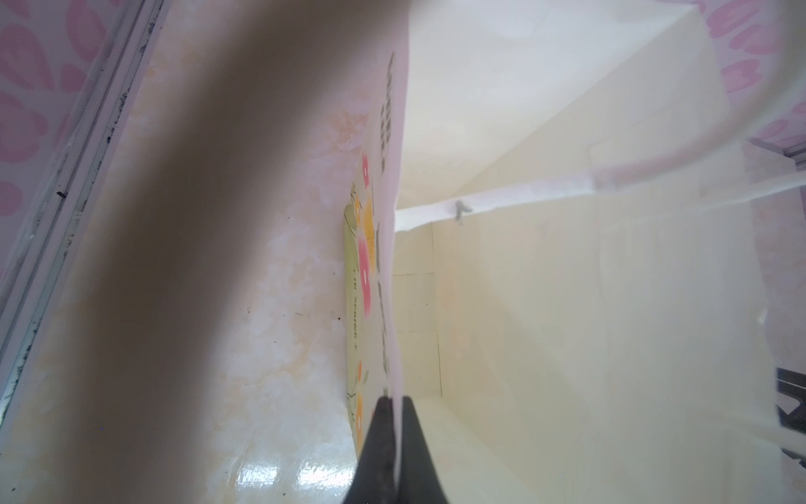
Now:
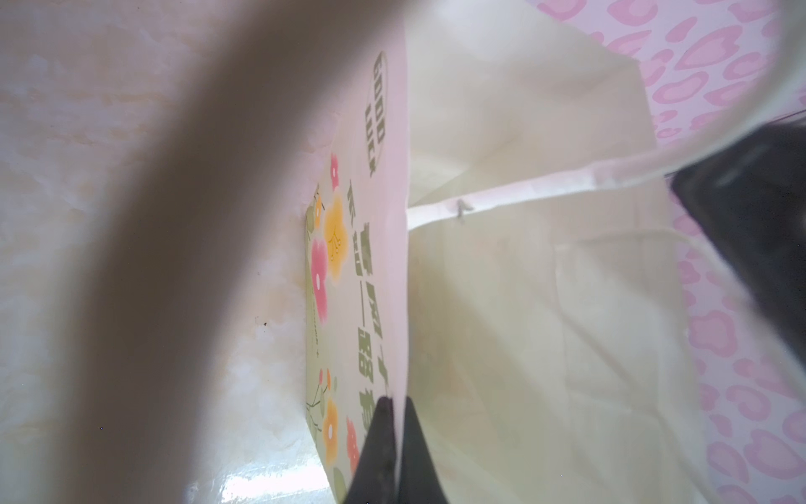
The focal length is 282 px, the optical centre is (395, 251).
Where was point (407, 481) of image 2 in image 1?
on the gripper
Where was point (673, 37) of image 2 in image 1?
out of view
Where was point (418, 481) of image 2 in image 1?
on the gripper
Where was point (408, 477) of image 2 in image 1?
on the gripper
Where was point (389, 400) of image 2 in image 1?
on the gripper
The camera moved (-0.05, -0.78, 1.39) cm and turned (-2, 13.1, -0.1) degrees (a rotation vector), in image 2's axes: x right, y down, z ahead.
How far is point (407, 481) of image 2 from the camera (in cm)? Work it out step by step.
Match in image 1: it moves with the camera, so can't triangulate
Depth by eye ≈ 6.2 cm
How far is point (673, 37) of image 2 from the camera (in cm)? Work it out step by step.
Match in image 1: out of view, so can't triangulate
Depth by eye ≈ 44.4 cm
